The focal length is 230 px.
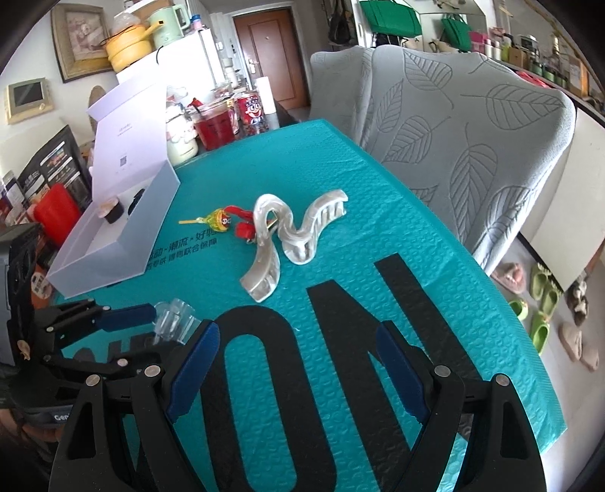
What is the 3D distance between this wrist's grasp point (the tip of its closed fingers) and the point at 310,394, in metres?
0.052

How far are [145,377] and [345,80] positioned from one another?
34.16 inches

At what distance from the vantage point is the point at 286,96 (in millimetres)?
3223

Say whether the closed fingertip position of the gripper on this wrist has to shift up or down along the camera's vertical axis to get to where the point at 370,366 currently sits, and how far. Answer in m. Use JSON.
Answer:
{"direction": "down", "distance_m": 0.034}

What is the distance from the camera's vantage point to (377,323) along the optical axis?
15.6cm

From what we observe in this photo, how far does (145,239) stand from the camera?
258 millimetres

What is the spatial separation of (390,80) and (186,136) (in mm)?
461

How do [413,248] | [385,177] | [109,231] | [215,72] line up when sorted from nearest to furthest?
[413,248], [385,177], [109,231], [215,72]

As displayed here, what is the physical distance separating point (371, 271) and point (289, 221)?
7.9 centimetres

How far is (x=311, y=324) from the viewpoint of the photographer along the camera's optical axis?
0.551ft

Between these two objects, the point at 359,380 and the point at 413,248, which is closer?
the point at 359,380

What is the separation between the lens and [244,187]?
31.4 centimetres

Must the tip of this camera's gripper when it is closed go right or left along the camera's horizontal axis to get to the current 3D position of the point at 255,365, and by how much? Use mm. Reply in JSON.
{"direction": "left", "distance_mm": 31}

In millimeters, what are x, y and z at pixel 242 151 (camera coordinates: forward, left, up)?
(399, 104, 202)

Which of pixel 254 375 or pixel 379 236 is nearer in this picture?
pixel 254 375

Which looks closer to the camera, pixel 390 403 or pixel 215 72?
pixel 390 403

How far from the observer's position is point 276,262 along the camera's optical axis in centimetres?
18.4

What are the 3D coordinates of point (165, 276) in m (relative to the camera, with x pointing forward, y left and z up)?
(0.231, 0.147, -0.020)

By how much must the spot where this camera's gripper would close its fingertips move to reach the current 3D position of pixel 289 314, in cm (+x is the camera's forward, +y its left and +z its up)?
(4.8, 0.7, -0.7)

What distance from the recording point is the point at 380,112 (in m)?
0.407

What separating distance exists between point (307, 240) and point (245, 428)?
14.6 cm

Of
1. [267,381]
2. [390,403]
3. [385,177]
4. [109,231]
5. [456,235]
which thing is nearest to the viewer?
[390,403]

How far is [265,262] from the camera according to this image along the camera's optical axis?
17.4cm

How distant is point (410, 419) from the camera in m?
0.103

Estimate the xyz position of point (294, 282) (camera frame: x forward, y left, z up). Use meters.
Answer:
(0.196, 0.002, -0.020)

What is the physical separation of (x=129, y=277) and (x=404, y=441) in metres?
0.324

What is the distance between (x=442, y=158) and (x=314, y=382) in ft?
1.246
